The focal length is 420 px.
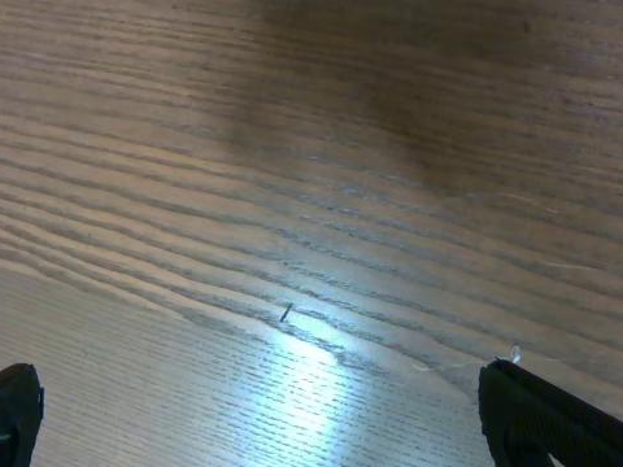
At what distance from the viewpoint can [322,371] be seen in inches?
8.04

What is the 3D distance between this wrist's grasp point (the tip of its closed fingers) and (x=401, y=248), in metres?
0.11

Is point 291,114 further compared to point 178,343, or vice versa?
point 178,343

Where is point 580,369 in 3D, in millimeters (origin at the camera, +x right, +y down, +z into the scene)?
(115, 58, 189)

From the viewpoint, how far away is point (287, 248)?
0.646 feet

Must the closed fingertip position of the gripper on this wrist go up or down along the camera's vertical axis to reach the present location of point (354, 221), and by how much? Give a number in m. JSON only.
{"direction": "up", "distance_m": 0.039}

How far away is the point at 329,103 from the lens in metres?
0.18

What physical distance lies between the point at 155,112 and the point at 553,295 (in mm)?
195

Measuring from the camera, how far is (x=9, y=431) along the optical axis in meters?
0.07

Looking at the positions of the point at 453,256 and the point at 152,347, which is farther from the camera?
the point at 152,347

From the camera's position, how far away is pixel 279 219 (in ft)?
0.64

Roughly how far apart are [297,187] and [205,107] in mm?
57

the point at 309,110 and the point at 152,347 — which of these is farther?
the point at 152,347

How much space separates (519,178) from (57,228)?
0.22 metres

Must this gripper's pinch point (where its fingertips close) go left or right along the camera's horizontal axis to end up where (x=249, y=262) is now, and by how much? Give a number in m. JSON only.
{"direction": "left", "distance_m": 0.021}

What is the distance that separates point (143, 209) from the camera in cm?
20.3

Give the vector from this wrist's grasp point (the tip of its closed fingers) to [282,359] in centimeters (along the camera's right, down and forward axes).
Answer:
(-0.6, 2.8, 11.1)

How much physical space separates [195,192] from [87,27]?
94 millimetres

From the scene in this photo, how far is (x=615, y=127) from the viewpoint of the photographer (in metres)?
0.17

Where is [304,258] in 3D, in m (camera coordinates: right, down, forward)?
(-0.004, 0.012, 0.197)

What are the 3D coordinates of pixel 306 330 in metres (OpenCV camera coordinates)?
(-0.003, 0.046, 0.202)

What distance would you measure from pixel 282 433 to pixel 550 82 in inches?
7.82

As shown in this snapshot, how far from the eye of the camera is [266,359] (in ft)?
0.68

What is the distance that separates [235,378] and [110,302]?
0.251ft

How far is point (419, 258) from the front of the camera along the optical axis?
0.19m
